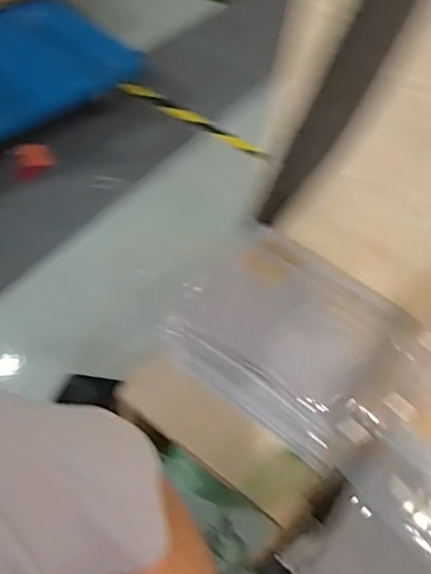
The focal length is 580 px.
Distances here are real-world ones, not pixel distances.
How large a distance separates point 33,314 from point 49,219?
15.67 inches

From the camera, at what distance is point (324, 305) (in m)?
0.881

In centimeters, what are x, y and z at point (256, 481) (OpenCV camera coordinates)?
(6.4, 30.9, 92.7)

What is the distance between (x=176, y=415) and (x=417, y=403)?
1.676ft

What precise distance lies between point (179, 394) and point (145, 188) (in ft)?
2.689

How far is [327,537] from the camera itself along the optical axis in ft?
1.839

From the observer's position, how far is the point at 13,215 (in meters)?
1.650

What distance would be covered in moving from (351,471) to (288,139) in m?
0.482

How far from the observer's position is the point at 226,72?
87.17 inches

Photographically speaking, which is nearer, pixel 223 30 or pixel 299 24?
pixel 299 24

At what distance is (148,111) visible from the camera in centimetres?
187.7

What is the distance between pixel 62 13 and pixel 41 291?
1.066 m

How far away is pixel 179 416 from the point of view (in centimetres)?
102.6

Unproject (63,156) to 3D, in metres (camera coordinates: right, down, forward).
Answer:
(-0.475, -0.408, 1.790)

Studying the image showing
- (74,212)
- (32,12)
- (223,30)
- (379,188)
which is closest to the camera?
(379,188)

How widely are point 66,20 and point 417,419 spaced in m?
1.813

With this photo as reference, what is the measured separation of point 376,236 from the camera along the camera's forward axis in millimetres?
872

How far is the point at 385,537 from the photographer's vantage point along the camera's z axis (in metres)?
0.544

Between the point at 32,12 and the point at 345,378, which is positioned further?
the point at 32,12

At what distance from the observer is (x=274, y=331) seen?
89.8 centimetres

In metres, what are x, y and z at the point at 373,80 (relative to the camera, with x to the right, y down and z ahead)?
(0.191, -0.251, 0.719)

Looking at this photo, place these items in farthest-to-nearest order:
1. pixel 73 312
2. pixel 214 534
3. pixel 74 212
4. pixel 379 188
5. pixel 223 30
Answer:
pixel 223 30 > pixel 74 212 > pixel 73 312 > pixel 214 534 > pixel 379 188

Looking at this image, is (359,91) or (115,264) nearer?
(359,91)
